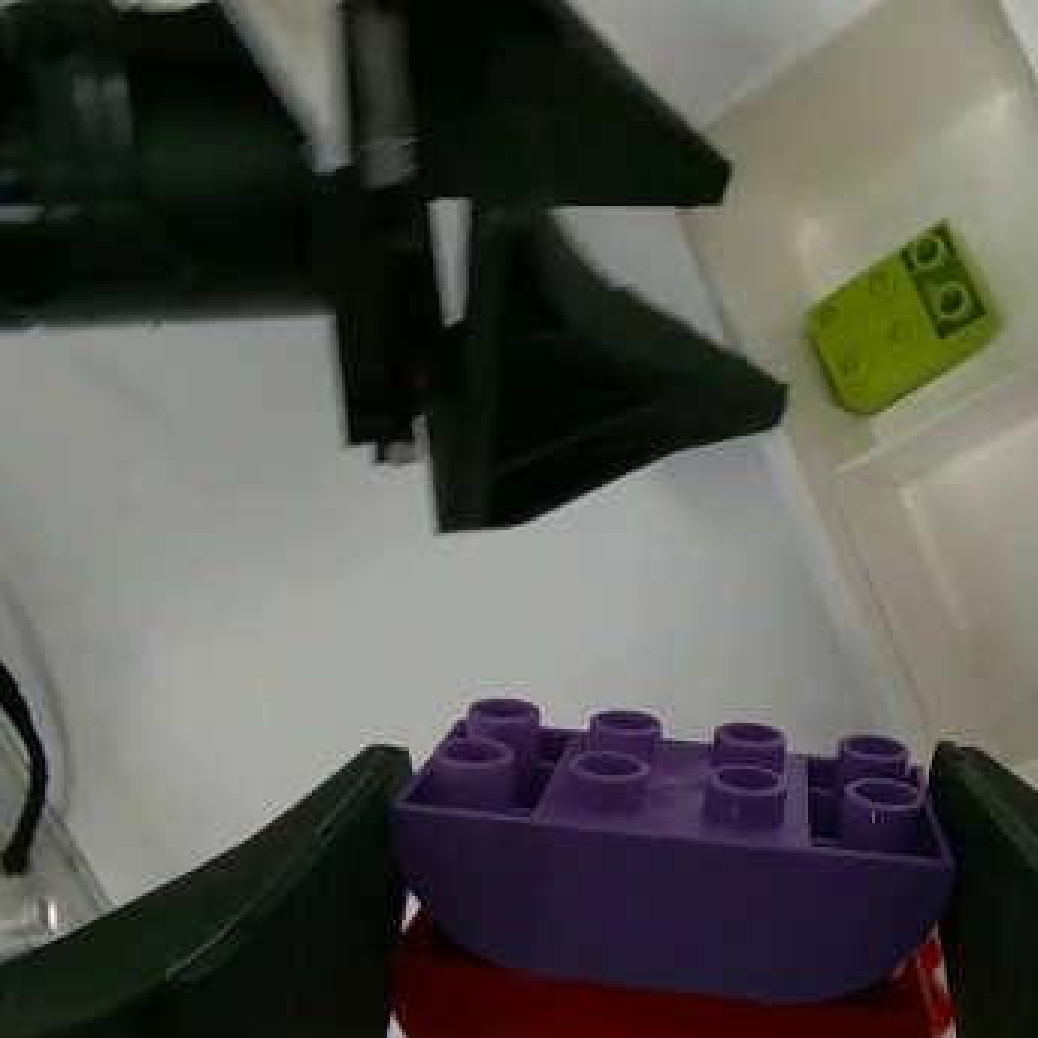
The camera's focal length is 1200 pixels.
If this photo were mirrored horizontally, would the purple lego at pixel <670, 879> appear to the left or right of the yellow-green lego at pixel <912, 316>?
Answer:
right
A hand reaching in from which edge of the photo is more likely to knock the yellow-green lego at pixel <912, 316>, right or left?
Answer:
right
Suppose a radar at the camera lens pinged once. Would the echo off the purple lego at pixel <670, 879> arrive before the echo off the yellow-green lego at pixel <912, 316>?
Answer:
yes
